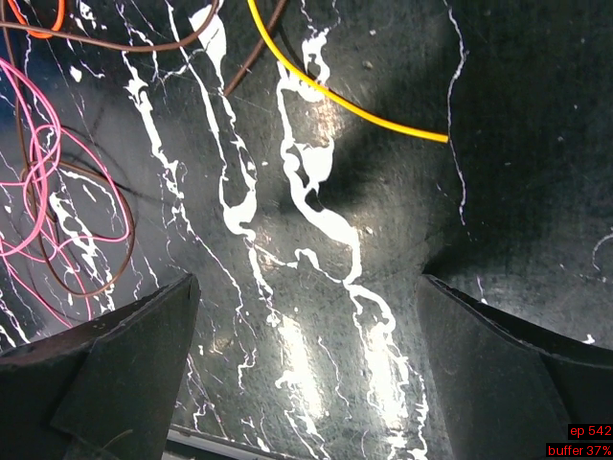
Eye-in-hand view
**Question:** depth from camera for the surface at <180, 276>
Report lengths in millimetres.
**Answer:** 211 millimetres.

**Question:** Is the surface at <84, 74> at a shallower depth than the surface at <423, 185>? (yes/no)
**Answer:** No.

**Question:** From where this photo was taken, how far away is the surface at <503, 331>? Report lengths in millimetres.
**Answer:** 87 millimetres.

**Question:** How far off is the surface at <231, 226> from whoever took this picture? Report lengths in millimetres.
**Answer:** 178 millimetres.

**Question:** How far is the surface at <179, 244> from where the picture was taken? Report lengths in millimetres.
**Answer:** 199 millimetres.

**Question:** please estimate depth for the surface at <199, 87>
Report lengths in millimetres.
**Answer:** 151 millimetres.

